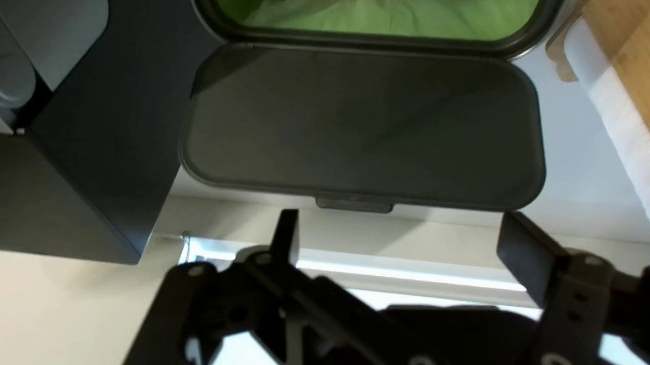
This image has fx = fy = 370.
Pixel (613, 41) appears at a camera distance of 380 mm.
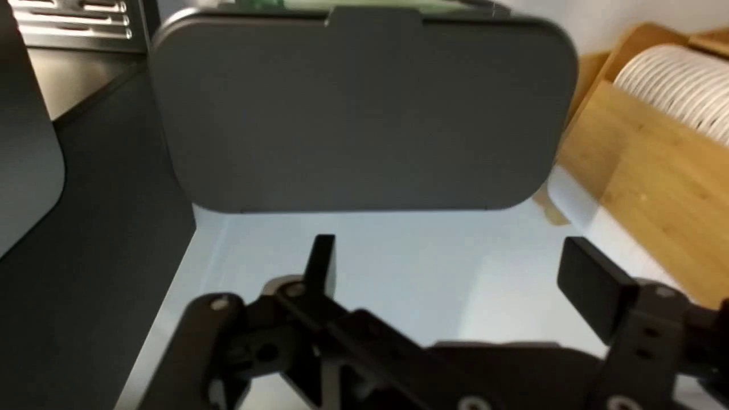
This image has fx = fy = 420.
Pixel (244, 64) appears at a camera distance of 229 mm.
